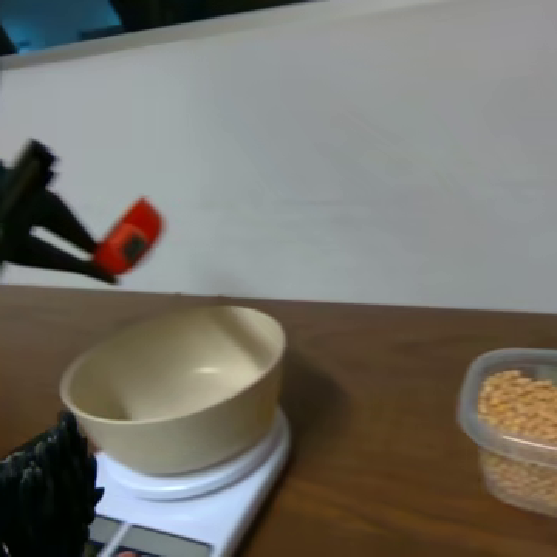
Euclidean distance to the bowl at x=169, y=389 from fingertips: 38 cm
fingertip-to-scale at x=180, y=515 displacement: 10 cm to the left / 22 cm down / 17 cm forward
